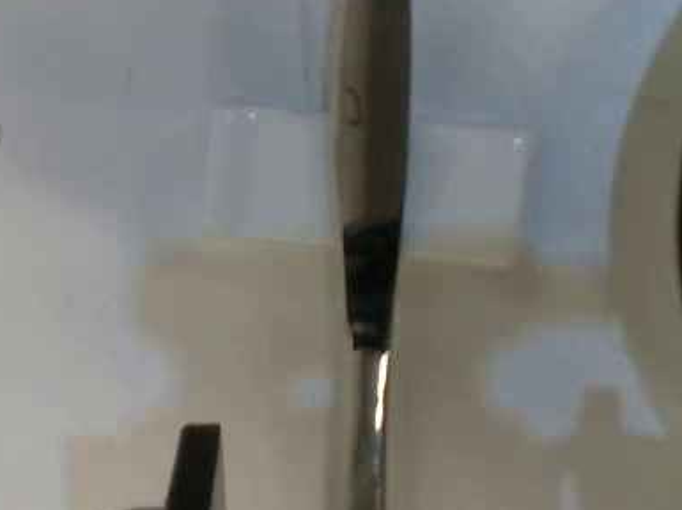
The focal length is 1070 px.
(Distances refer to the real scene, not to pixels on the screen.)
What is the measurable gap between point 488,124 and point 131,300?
4.01 inches

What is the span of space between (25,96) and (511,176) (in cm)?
12.8

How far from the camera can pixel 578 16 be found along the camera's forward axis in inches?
9.91

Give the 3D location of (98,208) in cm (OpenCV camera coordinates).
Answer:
(-6.4, -1.2, 27.9)

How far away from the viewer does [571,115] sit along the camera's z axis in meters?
0.254

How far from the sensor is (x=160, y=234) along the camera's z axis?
0.906ft

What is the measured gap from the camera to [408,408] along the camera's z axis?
0.268 meters

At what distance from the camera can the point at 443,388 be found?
0.266 m

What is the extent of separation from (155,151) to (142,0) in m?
0.038

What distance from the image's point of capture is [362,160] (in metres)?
0.244

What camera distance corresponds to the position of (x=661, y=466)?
0.846 ft

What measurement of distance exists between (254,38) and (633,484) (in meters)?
0.141

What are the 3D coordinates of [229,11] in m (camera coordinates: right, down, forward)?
(-0.028, -0.061, 0.267)

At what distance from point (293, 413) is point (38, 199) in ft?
0.292

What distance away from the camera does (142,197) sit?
27.6cm

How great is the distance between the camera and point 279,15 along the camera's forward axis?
0.265 m

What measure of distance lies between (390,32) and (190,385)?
10.5 cm

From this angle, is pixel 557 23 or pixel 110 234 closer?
pixel 557 23

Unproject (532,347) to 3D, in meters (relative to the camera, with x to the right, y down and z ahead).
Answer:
(0.045, 0.022, 0.260)
